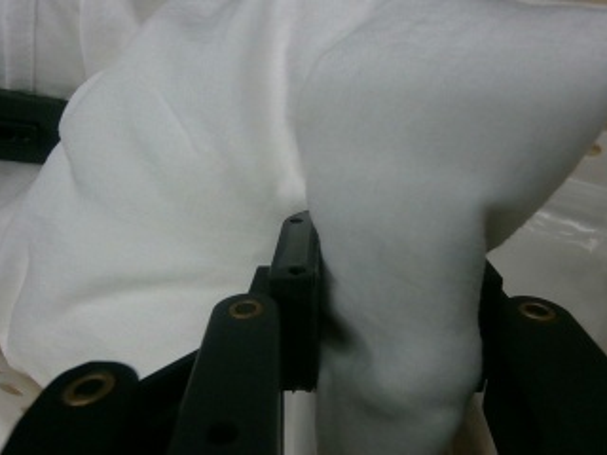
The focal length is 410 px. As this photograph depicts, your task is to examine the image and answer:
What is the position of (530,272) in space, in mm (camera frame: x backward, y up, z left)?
(-178, -20, -101)

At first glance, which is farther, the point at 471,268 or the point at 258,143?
the point at 258,143

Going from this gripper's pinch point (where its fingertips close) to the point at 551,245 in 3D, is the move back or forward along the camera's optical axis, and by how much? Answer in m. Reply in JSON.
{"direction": "forward", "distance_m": 0.069}

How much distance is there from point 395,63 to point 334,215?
0.03 m

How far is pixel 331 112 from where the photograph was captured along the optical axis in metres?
0.08

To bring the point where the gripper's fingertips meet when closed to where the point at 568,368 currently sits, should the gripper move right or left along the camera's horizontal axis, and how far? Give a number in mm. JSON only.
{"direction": "right", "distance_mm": 24}

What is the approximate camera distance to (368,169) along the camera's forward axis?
0.07 meters

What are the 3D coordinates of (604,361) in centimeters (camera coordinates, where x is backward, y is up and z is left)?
(-5.8, -2.0, -4.5)

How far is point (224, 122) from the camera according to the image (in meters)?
0.11

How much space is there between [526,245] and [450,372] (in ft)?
0.45

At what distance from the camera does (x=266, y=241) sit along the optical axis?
11.3 centimetres

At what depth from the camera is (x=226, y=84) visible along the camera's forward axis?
0.10m

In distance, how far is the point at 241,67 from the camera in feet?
0.34

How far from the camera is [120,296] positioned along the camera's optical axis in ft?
0.40

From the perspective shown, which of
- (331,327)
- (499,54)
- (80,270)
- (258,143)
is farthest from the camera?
(80,270)

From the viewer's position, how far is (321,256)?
87 millimetres

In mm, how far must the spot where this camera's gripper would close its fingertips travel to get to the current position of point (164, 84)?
75

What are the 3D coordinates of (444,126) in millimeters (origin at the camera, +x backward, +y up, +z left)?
(-63, 16, -22)

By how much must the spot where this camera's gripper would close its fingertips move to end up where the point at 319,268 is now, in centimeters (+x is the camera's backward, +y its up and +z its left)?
(2.5, 0.0, 1.1)

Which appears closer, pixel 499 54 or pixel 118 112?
pixel 499 54

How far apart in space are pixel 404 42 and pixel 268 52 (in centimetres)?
4.2

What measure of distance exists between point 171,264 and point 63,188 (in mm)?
55

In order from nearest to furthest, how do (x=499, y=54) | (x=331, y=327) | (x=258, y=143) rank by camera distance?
(x=499, y=54), (x=331, y=327), (x=258, y=143)

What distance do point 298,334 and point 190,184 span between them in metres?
0.06

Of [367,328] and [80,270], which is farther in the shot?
[80,270]

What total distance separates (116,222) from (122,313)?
27 mm

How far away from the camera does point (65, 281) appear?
131mm
